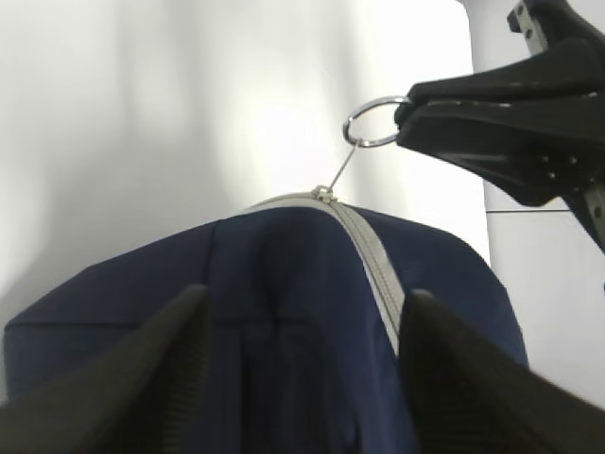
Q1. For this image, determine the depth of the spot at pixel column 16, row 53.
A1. 24.5 cm

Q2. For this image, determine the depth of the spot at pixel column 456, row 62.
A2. 70.2 cm

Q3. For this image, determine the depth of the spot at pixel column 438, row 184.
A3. 63.0 cm

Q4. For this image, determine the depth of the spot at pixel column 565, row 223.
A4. 72.0 cm

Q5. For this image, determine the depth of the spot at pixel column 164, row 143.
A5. 30.9 cm

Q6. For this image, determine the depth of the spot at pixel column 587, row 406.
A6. 7.1 cm

